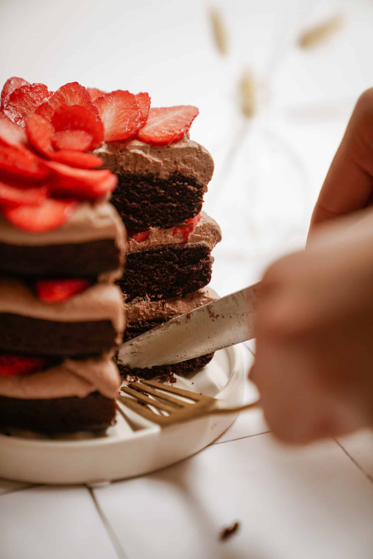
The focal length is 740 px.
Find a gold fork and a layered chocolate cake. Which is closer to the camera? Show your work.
Gold fork: pixel (172, 403), depth ≈ 34.4 cm
Layered chocolate cake: pixel (164, 225), depth ≈ 38.8 cm
Depths: 34.4 < 38.8
Closer: gold fork
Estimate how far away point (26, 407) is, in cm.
31.9
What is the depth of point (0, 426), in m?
0.325
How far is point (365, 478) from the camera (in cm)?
32.5
